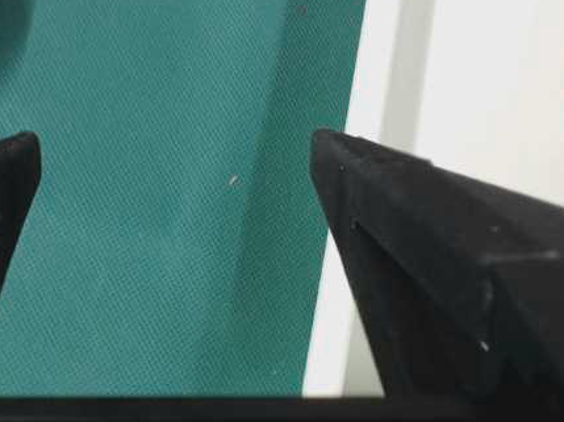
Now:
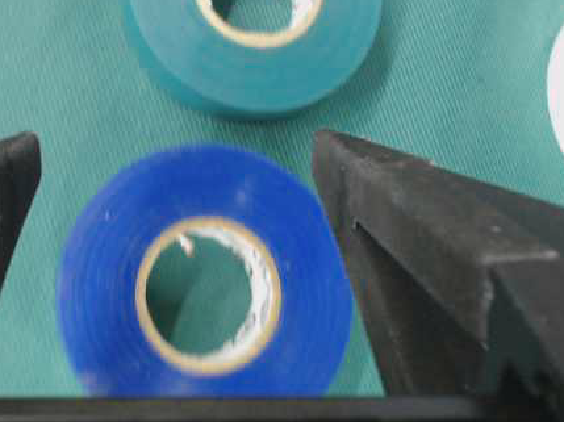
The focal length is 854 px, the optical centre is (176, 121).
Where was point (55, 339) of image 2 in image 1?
out of view
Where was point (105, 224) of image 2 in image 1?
out of view
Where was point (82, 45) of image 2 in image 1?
out of view
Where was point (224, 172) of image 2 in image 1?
out of view
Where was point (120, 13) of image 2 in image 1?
out of view
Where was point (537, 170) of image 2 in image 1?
out of view
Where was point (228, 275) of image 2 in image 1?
out of view
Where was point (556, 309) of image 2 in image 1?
on the gripper
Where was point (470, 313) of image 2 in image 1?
on the gripper
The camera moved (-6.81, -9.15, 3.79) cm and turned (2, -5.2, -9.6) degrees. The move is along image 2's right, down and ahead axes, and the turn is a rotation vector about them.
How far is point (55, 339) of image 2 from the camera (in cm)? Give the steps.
Match in image 1: out of view, so can't triangulate
Depth ≈ 22.0 cm
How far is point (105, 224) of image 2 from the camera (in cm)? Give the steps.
Match in image 1: out of view, so can't triangulate
Depth ≈ 21.0 cm
